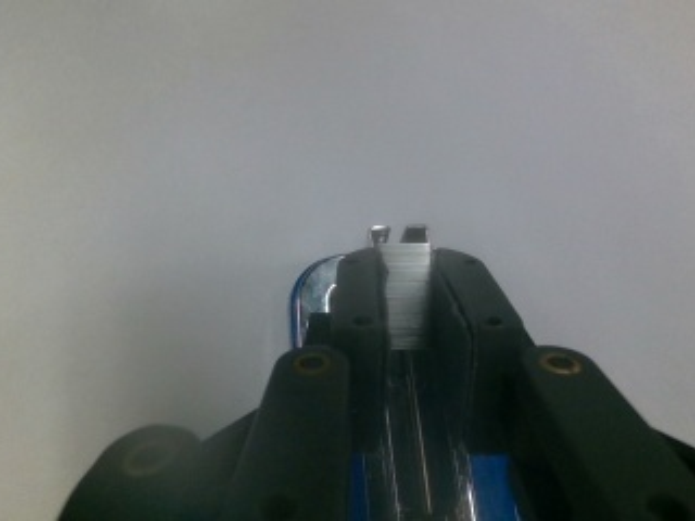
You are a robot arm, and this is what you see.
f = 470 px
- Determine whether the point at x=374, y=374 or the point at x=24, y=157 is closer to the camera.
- the point at x=374, y=374
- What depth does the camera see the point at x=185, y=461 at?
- 5.7 centimetres
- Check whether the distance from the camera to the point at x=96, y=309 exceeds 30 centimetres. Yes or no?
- no
